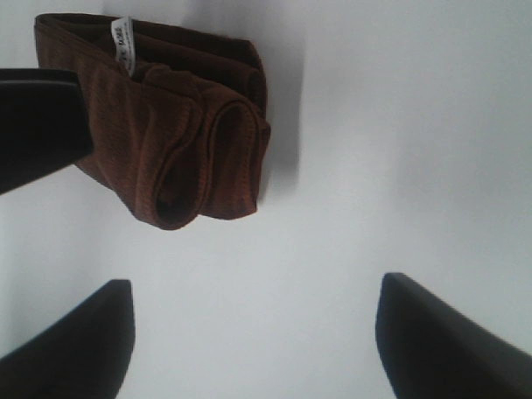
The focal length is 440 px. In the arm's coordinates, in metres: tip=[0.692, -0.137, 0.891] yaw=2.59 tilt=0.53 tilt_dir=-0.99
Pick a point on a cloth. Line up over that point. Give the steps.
Cloth: at (180, 129)
Spot straight below the gripper: (365, 218)
Offset right in the picture ≈ -0.073 m
Offset up in the picture ≈ 0.049 m
Picture right, in the arm's axes = (cos(yaw), sin(yaw)) = (cos(2.59), sin(2.59)) = (-0.852, 0.524)
Picture up, in the arm's axes = (-sin(yaw), cos(yaw)) = (-0.524, -0.852)
Move = offset right × picture right + offset up × picture up = -0.073 × (-0.852, 0.524) + 0.049 × (-0.524, -0.852) = (0.037, -0.080) m
Target = tip + move = (0.692, -0.137) + (0.037, -0.080) = (0.729, -0.217) m
Length of the move = √(0.037² + (-0.080)²) = 0.088 m
Lined up before moving (within 0.02 m)? 0.088 ≥ 0.02, so no
